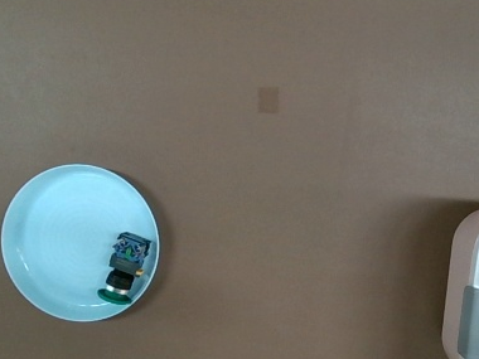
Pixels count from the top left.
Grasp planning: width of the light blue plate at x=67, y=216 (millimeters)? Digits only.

185

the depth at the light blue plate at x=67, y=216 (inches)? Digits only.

22.8

